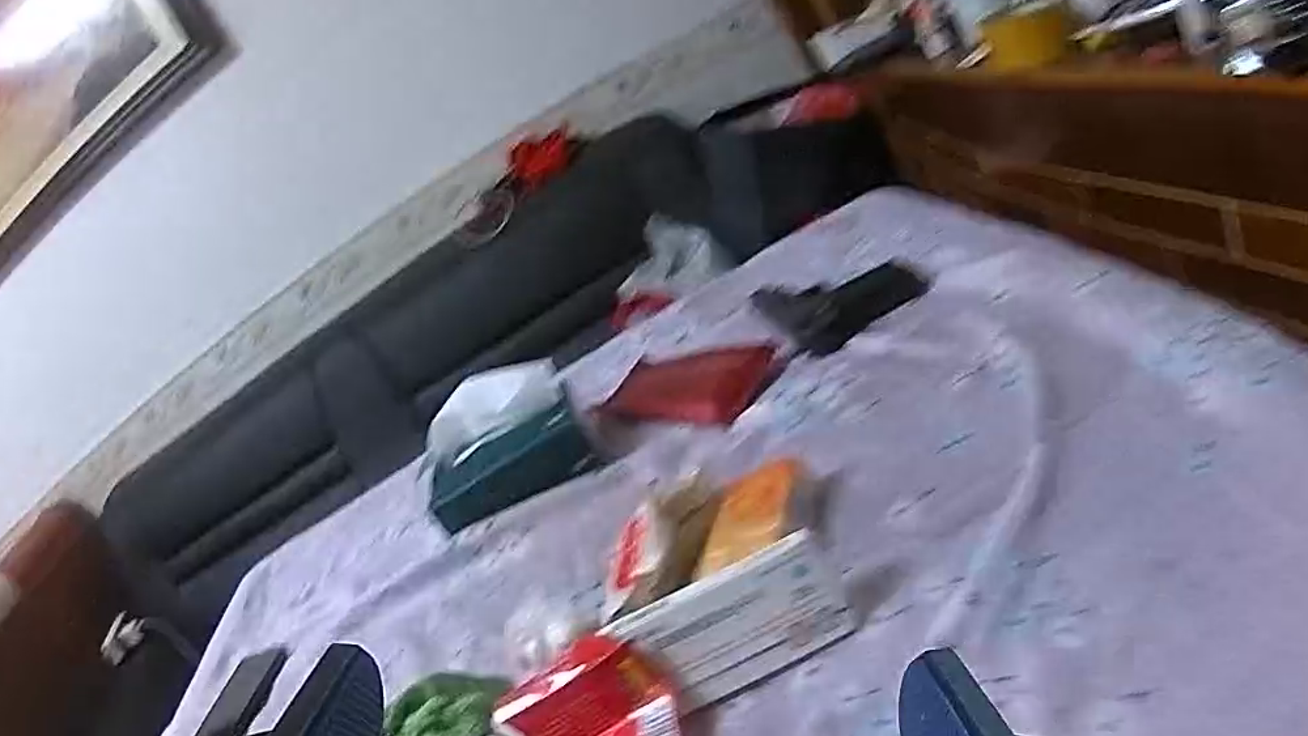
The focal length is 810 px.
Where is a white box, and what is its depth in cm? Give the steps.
Pixel: (765, 612)
Endpoints: (661, 663), (839, 576)
Apparent size = √((839 − 661)² + (663 − 576)²) = 198 px
True size ≈ 9.4 cm
Distance from the camera = focal length × true size / apparent size = 810 × 9.4 / 198 = 38.5 cm
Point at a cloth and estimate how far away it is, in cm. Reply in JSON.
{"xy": [1274, 607], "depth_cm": 23.4}
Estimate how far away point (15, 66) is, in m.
1.475
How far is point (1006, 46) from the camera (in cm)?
67.2
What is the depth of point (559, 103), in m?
1.743
